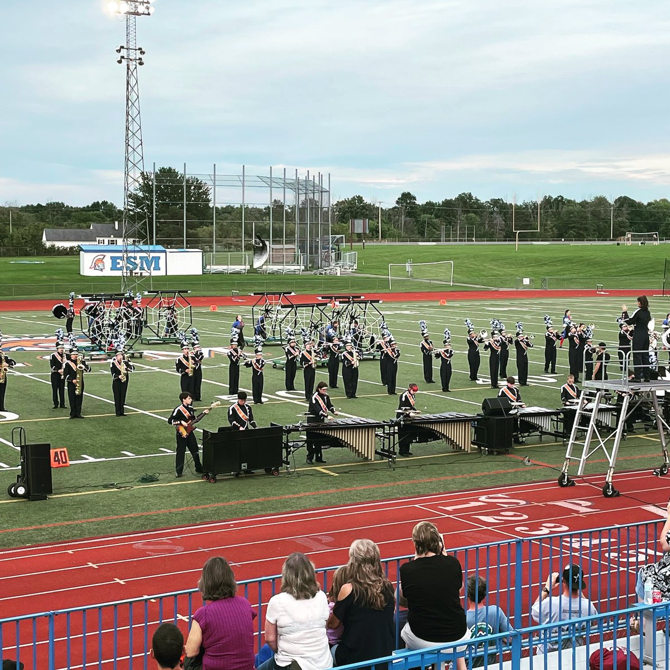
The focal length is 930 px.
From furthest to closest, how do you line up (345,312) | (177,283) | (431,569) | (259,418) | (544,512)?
(177,283) > (345,312) > (259,418) > (544,512) > (431,569)

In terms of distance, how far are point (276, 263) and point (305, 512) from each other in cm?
6281

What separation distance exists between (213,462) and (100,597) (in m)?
5.59

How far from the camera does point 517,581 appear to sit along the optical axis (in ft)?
25.8

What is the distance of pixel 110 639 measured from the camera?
9.09m

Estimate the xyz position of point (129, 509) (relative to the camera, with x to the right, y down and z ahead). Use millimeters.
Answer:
(-3147, 2676, 14258)

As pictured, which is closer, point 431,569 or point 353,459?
point 431,569

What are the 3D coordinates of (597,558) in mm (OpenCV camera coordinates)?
(3280, 2791, 11633)

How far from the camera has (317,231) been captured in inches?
3115

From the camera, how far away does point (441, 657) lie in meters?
5.79

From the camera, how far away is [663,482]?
15984mm

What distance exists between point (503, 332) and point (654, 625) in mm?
24665

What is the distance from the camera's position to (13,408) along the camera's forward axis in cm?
2278

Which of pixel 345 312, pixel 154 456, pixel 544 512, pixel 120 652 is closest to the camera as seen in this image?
pixel 120 652

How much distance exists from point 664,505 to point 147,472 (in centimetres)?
874

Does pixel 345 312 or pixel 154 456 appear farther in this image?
pixel 345 312

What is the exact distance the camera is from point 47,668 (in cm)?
845

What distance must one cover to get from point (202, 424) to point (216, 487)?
17.8ft

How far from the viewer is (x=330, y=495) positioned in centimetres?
1520

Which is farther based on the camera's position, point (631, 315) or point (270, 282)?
point (270, 282)

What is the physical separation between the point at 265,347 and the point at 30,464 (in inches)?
869

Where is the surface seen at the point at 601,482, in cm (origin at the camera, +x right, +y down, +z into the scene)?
(460, 254, 1608)

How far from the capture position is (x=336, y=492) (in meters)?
15.4
